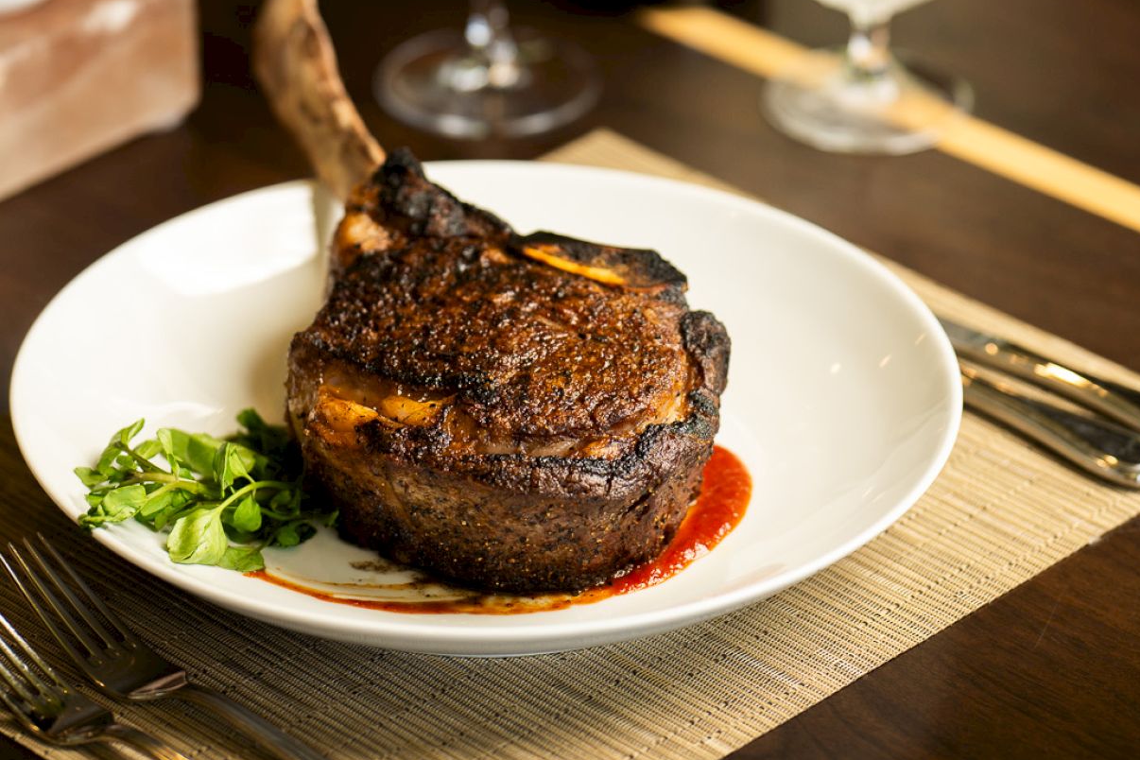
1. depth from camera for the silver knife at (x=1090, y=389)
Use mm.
1001 mm
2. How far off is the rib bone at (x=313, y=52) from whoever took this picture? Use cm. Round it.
107 cm
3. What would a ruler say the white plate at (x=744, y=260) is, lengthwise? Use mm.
280 mm
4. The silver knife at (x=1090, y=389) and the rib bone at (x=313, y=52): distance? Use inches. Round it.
11 in
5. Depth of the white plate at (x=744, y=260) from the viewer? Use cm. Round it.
102 cm
